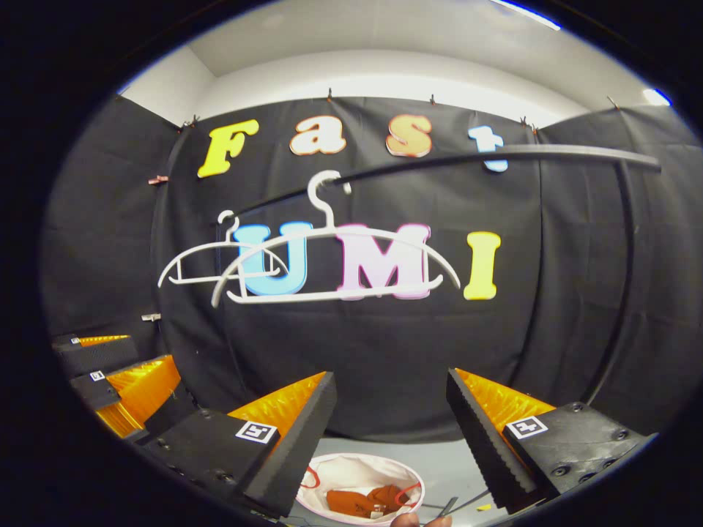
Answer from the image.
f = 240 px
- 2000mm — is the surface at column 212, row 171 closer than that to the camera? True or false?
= True
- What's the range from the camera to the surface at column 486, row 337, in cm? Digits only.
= 84
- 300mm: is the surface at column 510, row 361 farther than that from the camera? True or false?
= True
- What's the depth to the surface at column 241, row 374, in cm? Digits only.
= 83
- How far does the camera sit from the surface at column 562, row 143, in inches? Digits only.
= 28
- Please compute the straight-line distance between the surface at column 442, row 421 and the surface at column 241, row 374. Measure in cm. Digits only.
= 98
